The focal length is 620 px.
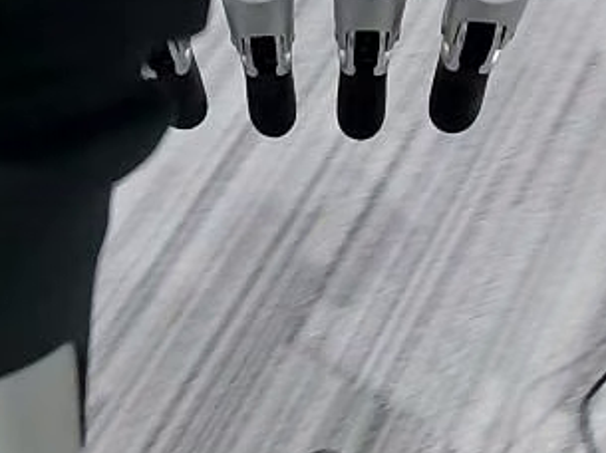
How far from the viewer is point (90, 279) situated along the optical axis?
0.06m

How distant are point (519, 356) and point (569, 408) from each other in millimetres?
61

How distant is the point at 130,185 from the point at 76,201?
0.66m

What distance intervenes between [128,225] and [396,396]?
0.33 m

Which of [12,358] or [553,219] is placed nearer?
[12,358]

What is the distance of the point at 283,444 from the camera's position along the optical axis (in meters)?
0.57

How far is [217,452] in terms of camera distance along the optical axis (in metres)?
0.58

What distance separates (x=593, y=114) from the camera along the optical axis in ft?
2.18

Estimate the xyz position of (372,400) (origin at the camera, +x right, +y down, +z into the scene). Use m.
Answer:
(0.065, 0.163, 0.577)

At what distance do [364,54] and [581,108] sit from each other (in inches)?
22.71

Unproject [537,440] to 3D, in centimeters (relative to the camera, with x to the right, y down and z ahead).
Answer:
(21.0, 19.2, 55.2)

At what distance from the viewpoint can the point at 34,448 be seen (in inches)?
2.49

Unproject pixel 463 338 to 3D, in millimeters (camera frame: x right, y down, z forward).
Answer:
(153, 107, 589)

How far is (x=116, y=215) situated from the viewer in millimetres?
675

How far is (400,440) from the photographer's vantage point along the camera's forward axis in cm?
56.0

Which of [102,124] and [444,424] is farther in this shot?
[444,424]

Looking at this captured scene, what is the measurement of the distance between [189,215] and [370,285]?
20.5 centimetres

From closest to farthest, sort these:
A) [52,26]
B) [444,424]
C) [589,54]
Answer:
[52,26], [444,424], [589,54]

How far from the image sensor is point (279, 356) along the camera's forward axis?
23.71 inches

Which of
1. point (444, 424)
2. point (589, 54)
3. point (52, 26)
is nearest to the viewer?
point (52, 26)

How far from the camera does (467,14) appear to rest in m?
0.14

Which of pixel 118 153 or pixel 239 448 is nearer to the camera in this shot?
pixel 118 153

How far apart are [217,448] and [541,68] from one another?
0.52 m
